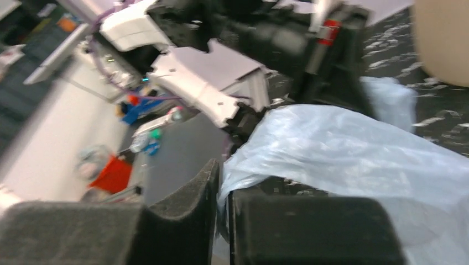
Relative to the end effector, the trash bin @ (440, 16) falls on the right.
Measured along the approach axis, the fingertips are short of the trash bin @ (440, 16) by 11.2in.
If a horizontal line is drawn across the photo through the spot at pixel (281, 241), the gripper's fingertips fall above it.
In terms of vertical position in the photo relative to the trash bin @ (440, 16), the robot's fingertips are further down.
